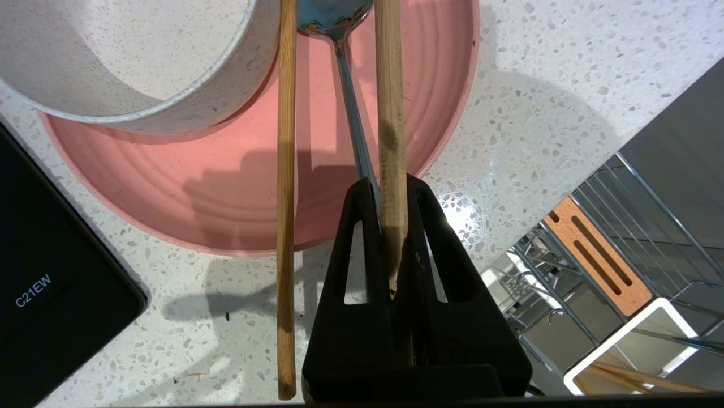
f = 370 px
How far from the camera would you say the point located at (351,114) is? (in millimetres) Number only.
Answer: 162
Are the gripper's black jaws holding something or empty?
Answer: They are holding a wooden stick that looks like a chopstick.
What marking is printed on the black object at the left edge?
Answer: The text "C21EW"
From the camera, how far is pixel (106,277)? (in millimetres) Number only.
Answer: 181
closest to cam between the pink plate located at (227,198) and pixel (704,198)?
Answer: pink plate located at (227,198)
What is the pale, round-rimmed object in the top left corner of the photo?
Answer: It is a white or cream speckled bowl.
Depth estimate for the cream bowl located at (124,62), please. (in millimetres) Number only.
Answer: 179
